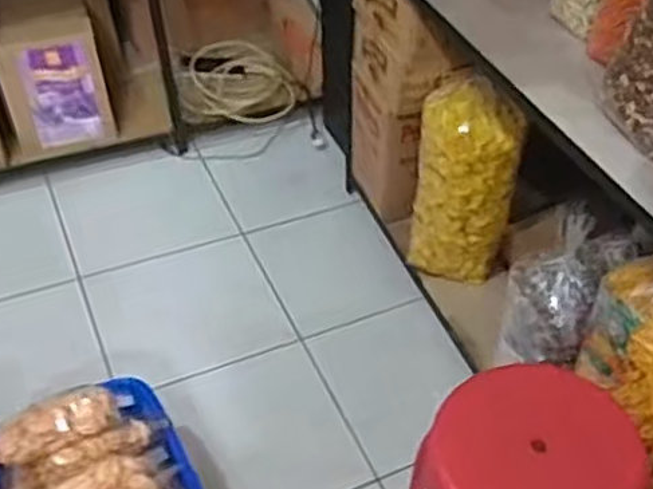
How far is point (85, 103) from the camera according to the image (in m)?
2.42

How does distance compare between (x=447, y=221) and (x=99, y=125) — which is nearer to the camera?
(x=447, y=221)

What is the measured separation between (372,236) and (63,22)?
3.393 ft

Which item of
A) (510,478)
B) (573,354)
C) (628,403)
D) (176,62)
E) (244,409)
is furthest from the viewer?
(176,62)

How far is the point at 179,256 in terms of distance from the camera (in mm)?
2325

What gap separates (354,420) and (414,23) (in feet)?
2.85

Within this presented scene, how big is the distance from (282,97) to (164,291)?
757mm

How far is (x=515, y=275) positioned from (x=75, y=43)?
1383mm

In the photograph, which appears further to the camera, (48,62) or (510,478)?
(48,62)

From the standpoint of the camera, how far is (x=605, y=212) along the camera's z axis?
158.1cm

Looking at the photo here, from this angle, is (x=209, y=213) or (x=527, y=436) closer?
(x=527, y=436)

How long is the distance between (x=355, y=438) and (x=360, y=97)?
33.52 inches

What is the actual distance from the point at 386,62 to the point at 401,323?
611 millimetres

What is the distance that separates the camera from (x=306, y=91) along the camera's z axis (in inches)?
105.46

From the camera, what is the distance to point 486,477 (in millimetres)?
1130

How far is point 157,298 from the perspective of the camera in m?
2.30

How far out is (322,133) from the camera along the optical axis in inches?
103.00

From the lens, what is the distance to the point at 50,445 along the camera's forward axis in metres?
1.45

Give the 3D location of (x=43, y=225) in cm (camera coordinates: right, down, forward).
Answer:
(-75.2, -5.2, 238.0)

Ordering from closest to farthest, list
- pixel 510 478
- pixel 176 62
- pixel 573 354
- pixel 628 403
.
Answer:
pixel 510 478 < pixel 628 403 < pixel 573 354 < pixel 176 62

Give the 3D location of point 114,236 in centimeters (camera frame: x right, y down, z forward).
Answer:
(-56.1, -2.2, 235.0)

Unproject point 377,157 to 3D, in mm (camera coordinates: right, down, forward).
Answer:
(131, -220, 2116)

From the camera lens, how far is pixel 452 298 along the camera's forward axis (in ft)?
6.61
